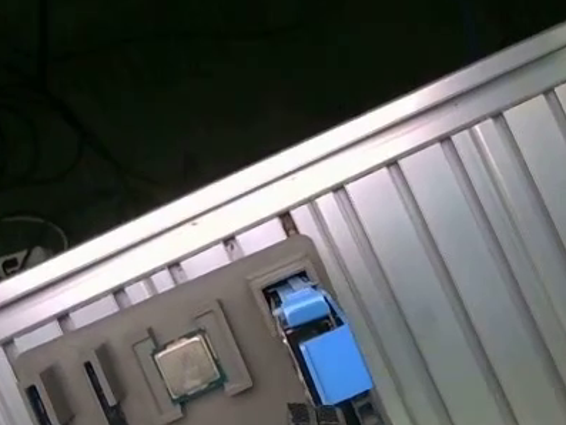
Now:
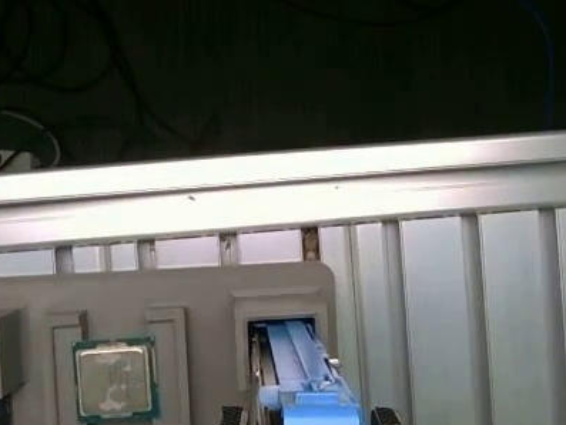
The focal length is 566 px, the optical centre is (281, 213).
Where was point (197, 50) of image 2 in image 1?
[152, 105]
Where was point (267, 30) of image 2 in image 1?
[205, 65]
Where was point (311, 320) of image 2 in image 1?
[303, 272]
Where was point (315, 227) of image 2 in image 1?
[287, 211]
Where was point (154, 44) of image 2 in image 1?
[113, 114]
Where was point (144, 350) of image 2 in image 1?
[200, 337]
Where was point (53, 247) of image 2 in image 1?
[110, 293]
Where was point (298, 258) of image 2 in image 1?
[283, 237]
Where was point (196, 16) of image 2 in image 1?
[140, 76]
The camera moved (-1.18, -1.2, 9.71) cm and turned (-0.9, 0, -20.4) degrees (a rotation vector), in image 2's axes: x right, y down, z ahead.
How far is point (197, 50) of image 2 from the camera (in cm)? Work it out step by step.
In image 1: (152, 105)
Lens distortion: small
Corrected for the turn = (152, 105) rotated by (0.9, 0, 20.4) degrees = (199, 58)
Shift in y = 58 - 50 = 8 px, too small to triangulate
Depth ≈ 109.7 cm
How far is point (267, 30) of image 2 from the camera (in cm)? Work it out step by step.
In image 1: (205, 65)
Lens distortion: small
Corrected for the turn = (205, 65) rotated by (0.9, 0, 20.4) degrees = (263, 38)
Shift in y = 38 - 30 = 8 px, too small to triangulate
Depth ≈ 110.2 cm
